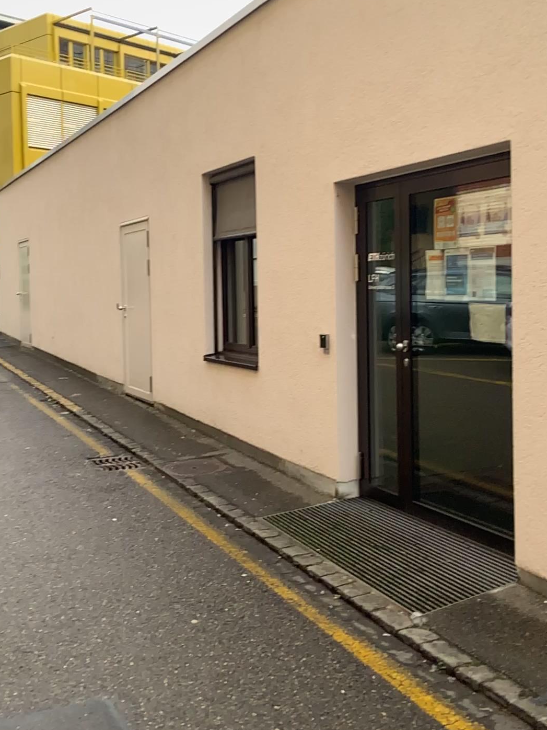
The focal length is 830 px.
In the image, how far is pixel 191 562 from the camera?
4660 mm

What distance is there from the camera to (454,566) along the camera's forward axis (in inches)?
174

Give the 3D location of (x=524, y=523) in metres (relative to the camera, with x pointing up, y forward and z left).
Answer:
(-0.76, 4.12, -1.22)

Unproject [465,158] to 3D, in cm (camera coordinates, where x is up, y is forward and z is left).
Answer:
(114, 456, -107)

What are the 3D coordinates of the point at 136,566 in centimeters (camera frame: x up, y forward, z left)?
(-109, 459, 74)

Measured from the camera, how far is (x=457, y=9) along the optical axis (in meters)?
4.38

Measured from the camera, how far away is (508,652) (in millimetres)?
3535

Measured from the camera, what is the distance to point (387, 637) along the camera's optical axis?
147 inches

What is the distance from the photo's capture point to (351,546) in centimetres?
484

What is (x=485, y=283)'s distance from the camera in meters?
4.63

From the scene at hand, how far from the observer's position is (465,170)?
15.4 feet

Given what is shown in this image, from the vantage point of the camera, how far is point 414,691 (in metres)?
3.28

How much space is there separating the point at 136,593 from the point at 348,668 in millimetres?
1230

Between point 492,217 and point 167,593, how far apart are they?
262 cm
